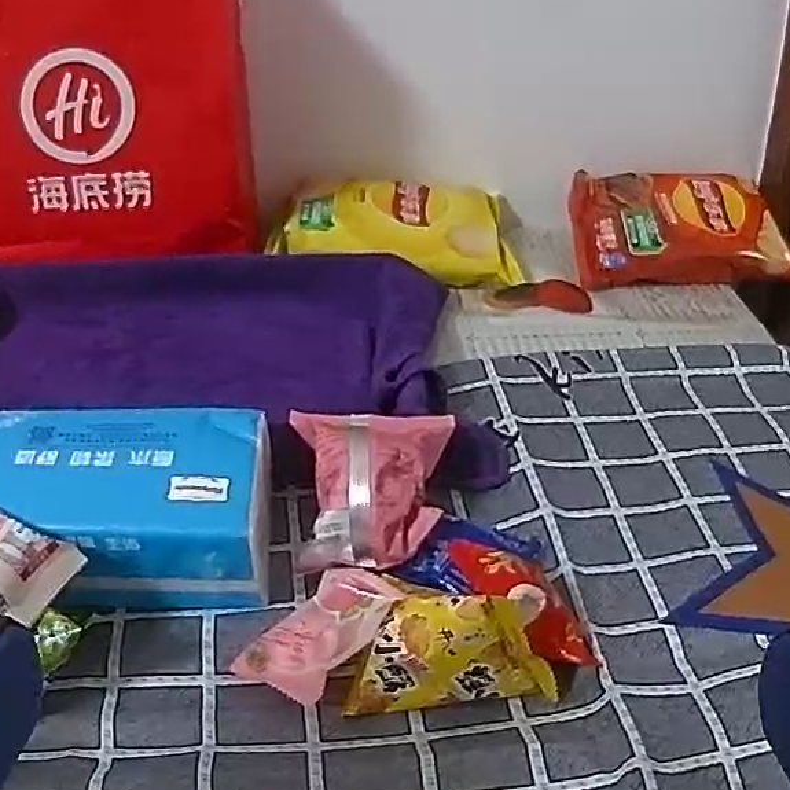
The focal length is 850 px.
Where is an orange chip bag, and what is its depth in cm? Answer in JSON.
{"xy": [640, 224], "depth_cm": 65.0}
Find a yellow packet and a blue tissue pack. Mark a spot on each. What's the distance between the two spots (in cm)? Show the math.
Yellow packet: at (441, 231), depth ≈ 63.3 cm
Blue tissue pack: at (160, 491), depth ≈ 35.8 cm
Offset in the image plane ≈ 21.0 cm
Depth offset = 63.3 - 35.8 = 27.5 cm
Total distance = √(offset in the image plane² + depth offset²) = √(21.0² + 27.5²) = 34.6 cm
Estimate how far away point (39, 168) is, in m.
0.556
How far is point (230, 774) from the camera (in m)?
0.297
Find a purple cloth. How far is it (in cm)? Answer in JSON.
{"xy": [319, 335], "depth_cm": 56.3}
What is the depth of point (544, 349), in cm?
56.7
